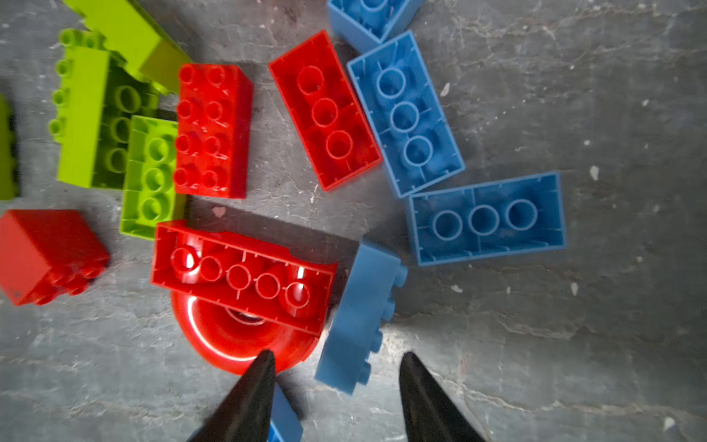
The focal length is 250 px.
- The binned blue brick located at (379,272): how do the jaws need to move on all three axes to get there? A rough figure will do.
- Right by 19 millimeters, up by 19 millimeters, forward by 26 millimeters
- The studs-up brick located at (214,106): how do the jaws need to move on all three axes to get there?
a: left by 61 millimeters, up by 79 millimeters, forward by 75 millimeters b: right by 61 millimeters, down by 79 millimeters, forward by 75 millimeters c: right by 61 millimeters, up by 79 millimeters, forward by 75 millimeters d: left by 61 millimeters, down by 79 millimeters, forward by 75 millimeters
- a
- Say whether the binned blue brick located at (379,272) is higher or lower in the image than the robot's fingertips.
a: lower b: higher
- b
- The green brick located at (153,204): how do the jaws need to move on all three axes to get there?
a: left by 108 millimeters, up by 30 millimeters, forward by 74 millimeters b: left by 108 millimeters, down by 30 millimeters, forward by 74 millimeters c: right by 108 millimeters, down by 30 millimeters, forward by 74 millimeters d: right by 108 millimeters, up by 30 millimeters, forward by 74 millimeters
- a
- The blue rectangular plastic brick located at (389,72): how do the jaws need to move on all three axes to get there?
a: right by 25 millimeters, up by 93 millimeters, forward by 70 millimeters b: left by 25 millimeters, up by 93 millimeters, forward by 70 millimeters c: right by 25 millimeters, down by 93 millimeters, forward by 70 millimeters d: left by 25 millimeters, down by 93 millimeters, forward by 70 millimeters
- a
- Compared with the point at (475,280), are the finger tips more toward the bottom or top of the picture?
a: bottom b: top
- a
